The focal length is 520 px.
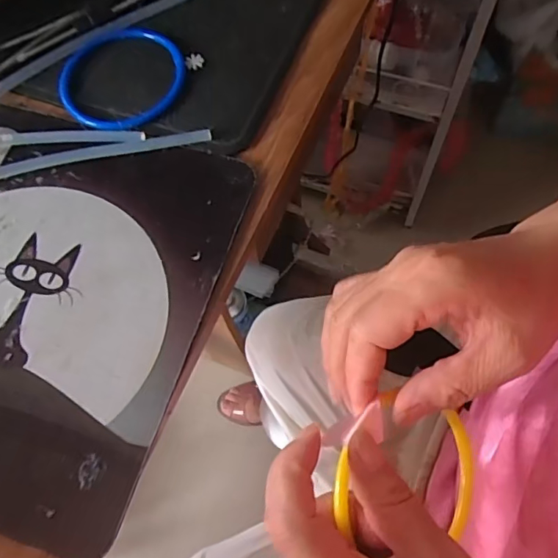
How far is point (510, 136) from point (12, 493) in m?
1.176

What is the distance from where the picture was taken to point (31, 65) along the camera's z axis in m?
0.378

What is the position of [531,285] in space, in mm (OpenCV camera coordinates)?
(107, 3, 220)

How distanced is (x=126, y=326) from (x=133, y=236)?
0.059m

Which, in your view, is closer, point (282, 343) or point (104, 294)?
point (104, 294)

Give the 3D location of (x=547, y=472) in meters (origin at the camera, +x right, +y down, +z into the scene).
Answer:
(0.125, 0.090, 0.241)

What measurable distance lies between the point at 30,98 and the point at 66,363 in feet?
0.663

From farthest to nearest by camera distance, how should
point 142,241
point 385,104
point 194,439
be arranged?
1. point 194,439
2. point 385,104
3. point 142,241

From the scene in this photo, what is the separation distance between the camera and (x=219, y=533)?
0.913 m

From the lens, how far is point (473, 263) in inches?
8.37

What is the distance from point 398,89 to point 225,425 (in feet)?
2.151

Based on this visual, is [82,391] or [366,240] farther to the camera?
[366,240]

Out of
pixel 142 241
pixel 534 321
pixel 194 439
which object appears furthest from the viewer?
pixel 194 439

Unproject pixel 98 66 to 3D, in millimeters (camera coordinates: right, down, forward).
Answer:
(-131, -155, 377)

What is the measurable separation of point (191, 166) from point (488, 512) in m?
0.273

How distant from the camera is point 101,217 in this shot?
33.1 cm

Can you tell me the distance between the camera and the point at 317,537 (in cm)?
17.9

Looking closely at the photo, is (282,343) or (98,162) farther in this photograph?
(282,343)

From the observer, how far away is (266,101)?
36.8 centimetres

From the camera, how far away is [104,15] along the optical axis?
1.271 feet

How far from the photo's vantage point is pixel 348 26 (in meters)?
0.389

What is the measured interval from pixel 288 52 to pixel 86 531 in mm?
335

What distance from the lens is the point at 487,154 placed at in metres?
1.219
